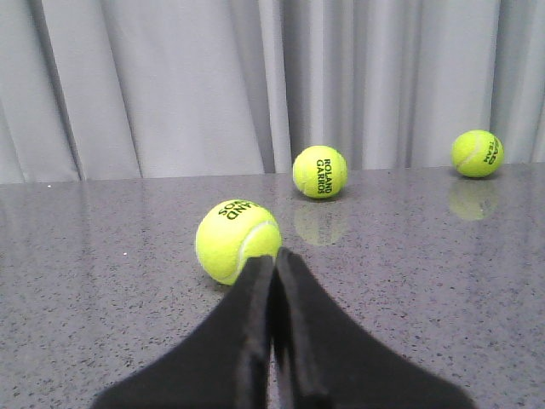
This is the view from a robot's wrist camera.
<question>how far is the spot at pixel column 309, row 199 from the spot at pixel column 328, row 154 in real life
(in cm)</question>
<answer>6.5 cm</answer>
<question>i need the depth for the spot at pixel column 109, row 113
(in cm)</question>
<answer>63.8 cm</answer>
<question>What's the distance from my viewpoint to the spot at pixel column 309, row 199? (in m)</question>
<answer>0.538 m</answer>
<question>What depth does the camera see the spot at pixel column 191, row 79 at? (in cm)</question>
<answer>62.9 cm</answer>
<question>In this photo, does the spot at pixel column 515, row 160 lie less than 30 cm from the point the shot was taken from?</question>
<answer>nope</answer>
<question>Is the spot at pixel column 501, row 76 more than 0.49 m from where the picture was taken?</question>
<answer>yep</answer>
